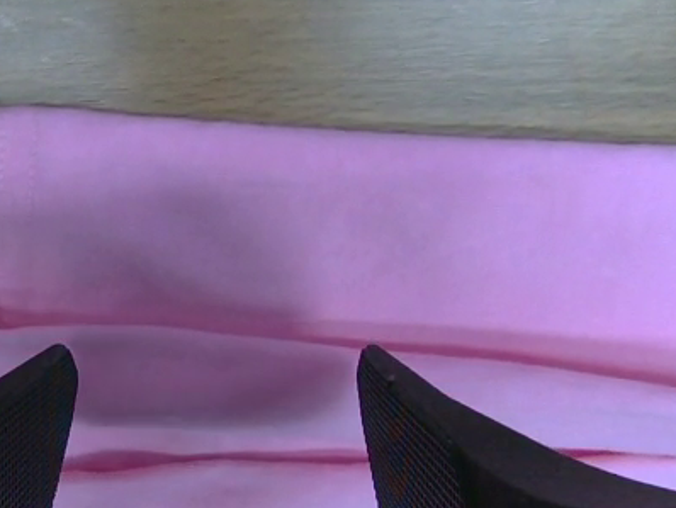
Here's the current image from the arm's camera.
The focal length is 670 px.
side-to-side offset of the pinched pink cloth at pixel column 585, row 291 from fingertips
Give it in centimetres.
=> 9.8 right
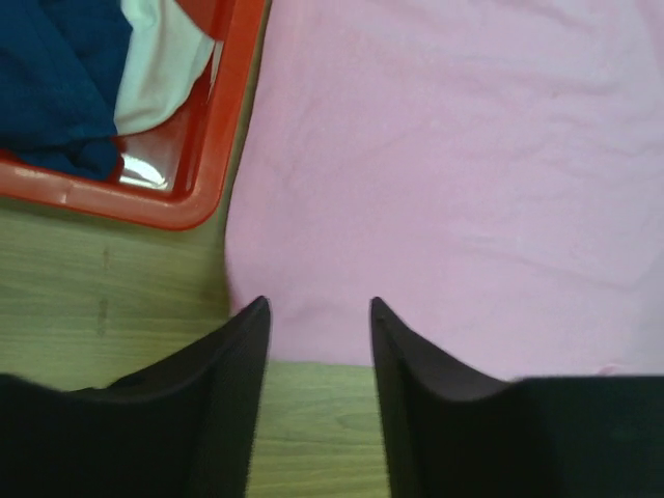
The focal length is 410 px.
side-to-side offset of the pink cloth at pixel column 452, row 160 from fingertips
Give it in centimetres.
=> 10.3 right
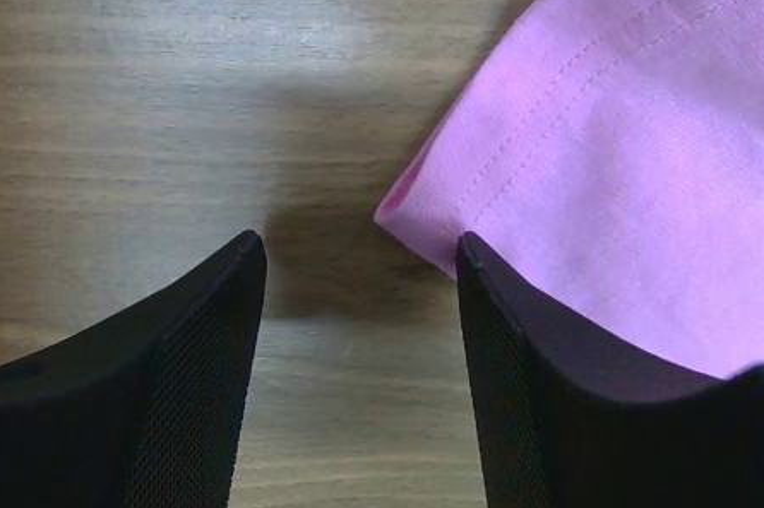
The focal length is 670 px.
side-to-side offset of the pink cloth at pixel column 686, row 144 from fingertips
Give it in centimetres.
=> 7.1 right
